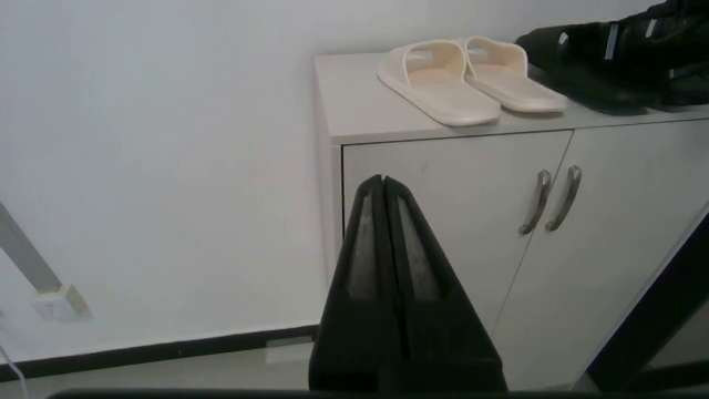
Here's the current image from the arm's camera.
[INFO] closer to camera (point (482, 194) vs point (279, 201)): point (482, 194)
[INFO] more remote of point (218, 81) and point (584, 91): point (218, 81)
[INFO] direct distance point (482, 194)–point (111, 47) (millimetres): 418
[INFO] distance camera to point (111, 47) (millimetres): 394
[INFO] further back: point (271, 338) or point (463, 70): point (271, 338)
